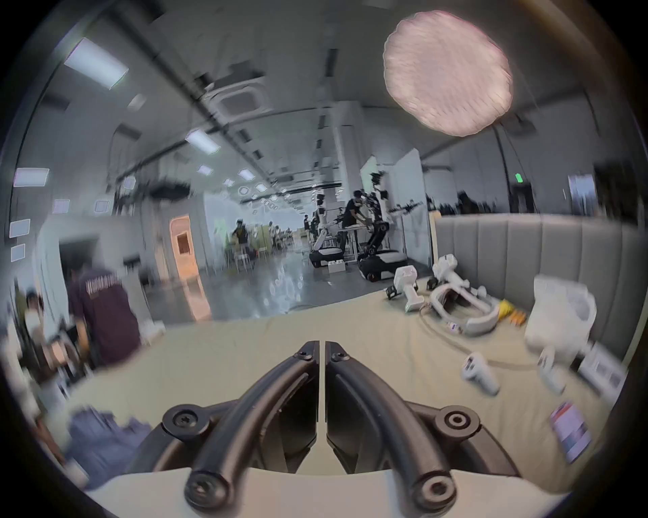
What's the camera's distance to point (389, 183) (m)? A rough figure will do.

Roughly 3.4m

What's the distance from my viewpoint to point (270, 281) (m)? A rough figure will do.

Roughly 3.7m

What's the range from the camera to point (380, 236) (m)? A rough figure will do.

Roughly 2.6m

What is the depth value of point (193, 208) (m)? A rough figure will do.

Roughly 5.8m

Does point (191, 233) lie beyond 10m of the camera? True or false?

False

